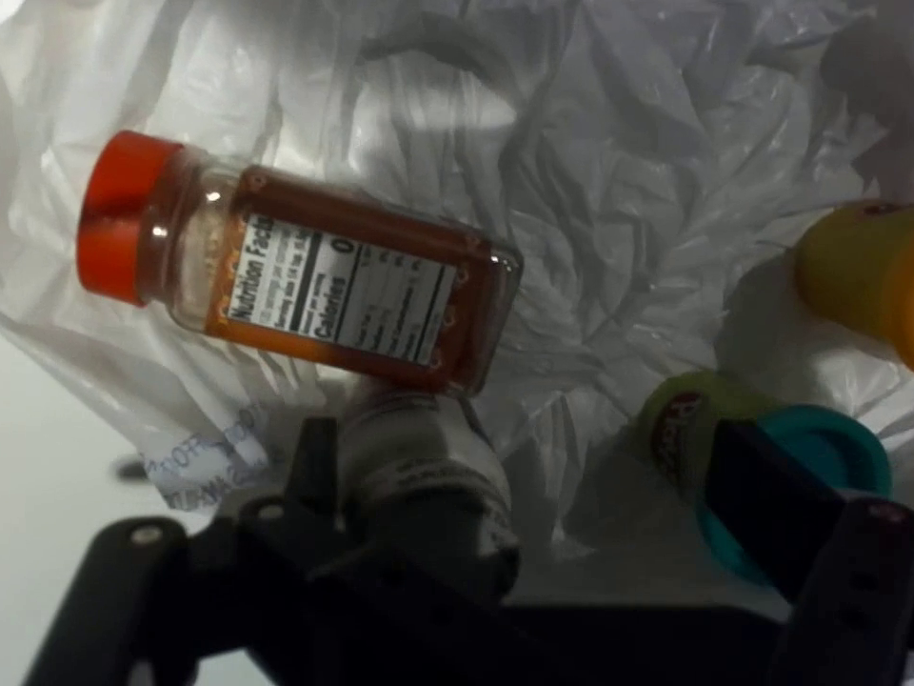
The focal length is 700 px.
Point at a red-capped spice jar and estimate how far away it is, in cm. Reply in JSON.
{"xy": [344, 277], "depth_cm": 16.9}
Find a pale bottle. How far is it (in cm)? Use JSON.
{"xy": [420, 457], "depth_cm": 15.8}
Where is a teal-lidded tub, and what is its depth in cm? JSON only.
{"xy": [829, 448], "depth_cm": 18.7}
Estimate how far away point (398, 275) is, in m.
0.17
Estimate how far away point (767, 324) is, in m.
0.22
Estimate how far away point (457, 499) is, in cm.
15.1
